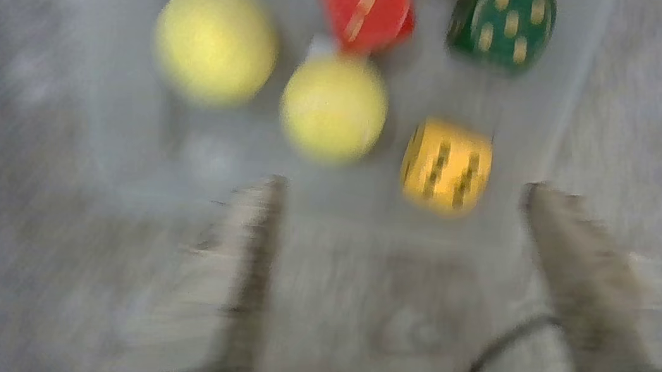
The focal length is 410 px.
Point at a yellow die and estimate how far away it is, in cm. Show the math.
Pixel: (447, 158)
Opposite edges: (405, 154), (486, 183)
Apparent size = sqrt((486 - 405)^2 + (183 - 154)^2) = 86 px
True size: about 5.8 cm
Depth = focal length * true size / apparent size = 410 * 5.8 / 86 = 27.7 cm
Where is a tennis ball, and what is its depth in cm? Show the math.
Pixel: (334, 97)
Opposite edges: (281, 109), (387, 109)
Apparent size = 387 - 281 = 106 px
True size: about 6.6 cm
Depth = focal length * true size / apparent size = 410 * 6.6 / 106 = 25.5 cm
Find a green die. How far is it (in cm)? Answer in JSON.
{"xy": [503, 19], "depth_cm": 23.0}
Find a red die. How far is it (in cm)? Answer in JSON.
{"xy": [371, 12], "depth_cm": 22.8}
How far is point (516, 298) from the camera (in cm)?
36.8
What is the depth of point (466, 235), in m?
0.34
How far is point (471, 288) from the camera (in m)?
0.36
